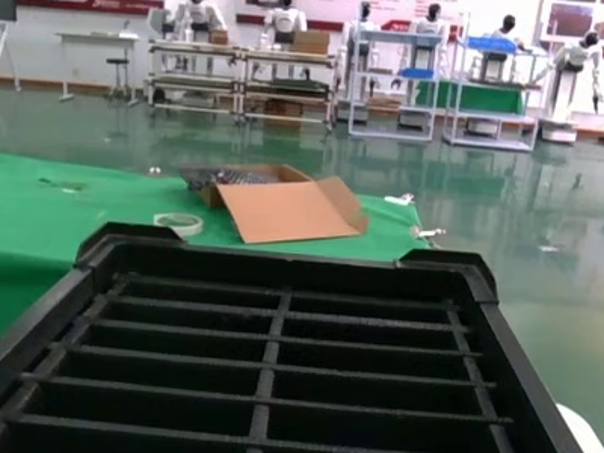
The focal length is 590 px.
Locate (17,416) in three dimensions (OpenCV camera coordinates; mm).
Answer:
(-156, 104, 320)

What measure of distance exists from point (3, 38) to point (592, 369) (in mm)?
6631

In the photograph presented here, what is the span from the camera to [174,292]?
0.494m

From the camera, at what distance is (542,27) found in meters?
5.993

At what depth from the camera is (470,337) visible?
1.472 ft

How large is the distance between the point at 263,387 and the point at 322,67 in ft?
19.179

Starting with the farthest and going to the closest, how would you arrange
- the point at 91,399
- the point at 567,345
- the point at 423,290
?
the point at 567,345, the point at 423,290, the point at 91,399

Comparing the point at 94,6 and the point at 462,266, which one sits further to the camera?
the point at 94,6

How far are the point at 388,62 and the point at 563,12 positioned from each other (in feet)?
5.954

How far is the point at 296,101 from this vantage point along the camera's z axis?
237.71 inches

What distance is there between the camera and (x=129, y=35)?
6392mm

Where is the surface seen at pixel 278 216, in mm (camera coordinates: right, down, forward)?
(-38, -16, 967)

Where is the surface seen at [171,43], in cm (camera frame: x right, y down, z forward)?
(-130.7, -183.4, 595.4)

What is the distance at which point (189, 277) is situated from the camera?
511mm

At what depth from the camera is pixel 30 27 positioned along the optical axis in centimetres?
649.1

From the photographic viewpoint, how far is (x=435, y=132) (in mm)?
6120

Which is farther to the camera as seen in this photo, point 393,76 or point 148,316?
point 393,76

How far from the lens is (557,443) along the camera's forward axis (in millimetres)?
299

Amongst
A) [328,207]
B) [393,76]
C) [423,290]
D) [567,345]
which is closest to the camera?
[423,290]

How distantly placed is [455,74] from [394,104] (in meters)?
0.659

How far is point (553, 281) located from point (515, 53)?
327.2 cm

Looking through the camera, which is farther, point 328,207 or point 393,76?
point 393,76

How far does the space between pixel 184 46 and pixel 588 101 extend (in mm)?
4135
